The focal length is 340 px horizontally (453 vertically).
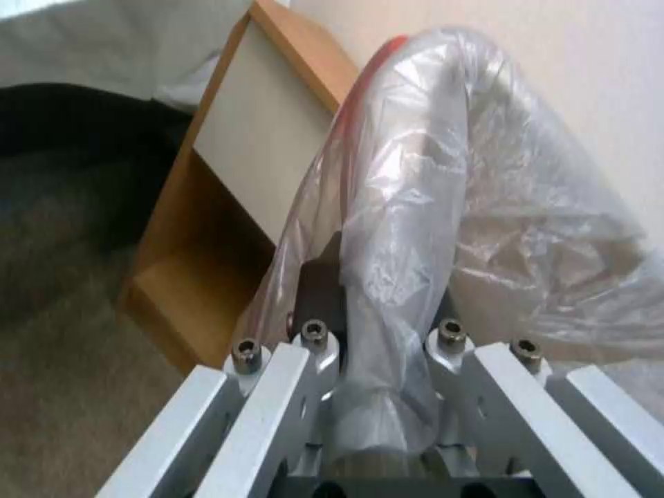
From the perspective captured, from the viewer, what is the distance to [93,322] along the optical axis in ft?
1.771

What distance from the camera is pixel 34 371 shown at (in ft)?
1.502

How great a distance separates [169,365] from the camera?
0.596m

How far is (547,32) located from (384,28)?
11.32 inches

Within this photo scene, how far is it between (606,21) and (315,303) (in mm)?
726

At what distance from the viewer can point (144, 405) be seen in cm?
53.6

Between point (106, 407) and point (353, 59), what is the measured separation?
62.8 centimetres

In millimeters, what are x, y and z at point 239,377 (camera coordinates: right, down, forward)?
(-25, 25, 90)

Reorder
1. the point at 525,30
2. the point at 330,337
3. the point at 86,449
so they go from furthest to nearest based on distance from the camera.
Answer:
the point at 525,30 → the point at 86,449 → the point at 330,337

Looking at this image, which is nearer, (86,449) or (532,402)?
(532,402)

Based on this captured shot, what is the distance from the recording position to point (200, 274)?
2.160ft

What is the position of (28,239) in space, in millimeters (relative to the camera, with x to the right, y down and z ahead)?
(-476, -12, 526)

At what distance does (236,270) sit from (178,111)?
298mm

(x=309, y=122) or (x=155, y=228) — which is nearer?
(x=309, y=122)

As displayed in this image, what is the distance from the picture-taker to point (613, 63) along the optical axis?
0.586m

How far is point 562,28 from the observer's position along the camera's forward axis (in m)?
0.591

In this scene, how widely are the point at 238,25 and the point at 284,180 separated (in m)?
0.141

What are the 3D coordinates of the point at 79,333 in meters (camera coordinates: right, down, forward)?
(-0.390, 0.097, 0.519)

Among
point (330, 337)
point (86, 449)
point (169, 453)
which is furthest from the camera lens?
point (86, 449)

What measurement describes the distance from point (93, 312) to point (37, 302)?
0.072 metres

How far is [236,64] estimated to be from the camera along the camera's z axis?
0.401 meters

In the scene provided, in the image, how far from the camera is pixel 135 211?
70.6 centimetres
